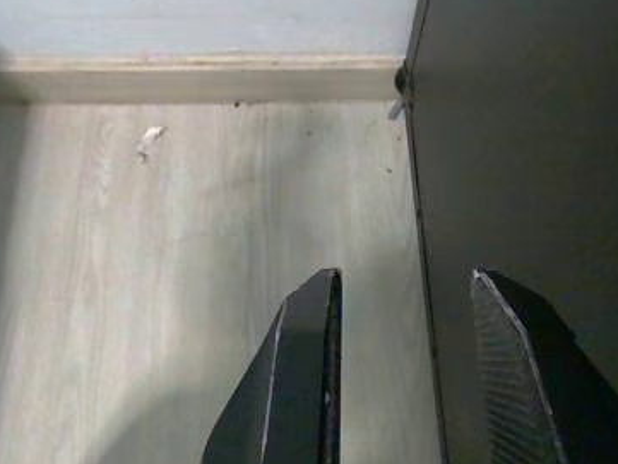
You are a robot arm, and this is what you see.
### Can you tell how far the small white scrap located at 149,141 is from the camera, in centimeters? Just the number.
79.2

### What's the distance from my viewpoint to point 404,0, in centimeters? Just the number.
63.2

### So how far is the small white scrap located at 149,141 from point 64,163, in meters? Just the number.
0.096

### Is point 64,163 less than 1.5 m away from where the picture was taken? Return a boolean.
true

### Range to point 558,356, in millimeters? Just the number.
83

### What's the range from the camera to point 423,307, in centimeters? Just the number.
71.6

